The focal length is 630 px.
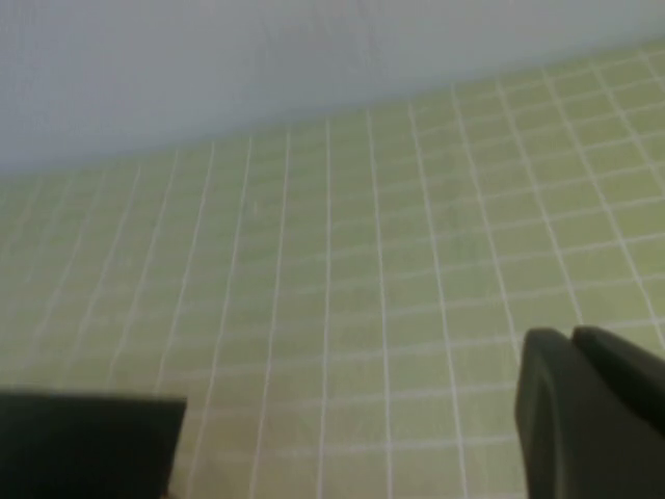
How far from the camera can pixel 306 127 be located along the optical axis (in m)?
0.806

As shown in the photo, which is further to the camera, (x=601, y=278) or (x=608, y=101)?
(x=608, y=101)

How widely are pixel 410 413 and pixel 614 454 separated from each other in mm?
419

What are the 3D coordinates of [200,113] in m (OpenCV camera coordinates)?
(-0.166, -0.190, 0.803)

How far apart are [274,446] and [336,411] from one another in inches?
2.15

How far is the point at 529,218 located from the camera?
58.3 centimetres

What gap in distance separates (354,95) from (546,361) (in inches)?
27.67

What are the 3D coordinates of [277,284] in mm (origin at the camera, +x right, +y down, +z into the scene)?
(-52, 21, 622)

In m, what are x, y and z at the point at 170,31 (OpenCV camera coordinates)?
(-0.180, -0.261, 0.717)

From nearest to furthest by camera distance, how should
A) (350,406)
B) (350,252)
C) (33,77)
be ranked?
(350,406), (350,252), (33,77)

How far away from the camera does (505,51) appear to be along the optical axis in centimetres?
71.9

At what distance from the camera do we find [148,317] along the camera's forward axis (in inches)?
25.34

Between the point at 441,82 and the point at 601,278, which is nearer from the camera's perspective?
the point at 601,278

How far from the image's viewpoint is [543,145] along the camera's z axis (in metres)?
0.645

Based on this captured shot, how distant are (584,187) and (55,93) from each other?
631mm

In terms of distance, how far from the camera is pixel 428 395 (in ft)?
1.577

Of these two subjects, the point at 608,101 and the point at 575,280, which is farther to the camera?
the point at 608,101

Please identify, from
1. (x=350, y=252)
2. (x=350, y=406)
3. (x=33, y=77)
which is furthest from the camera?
(x=33, y=77)

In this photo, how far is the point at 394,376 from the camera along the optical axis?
0.506 meters

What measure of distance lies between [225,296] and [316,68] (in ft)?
0.981

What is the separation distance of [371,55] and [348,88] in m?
0.051

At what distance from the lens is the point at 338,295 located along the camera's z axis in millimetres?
587

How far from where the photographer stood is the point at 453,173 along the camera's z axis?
65.9 centimetres
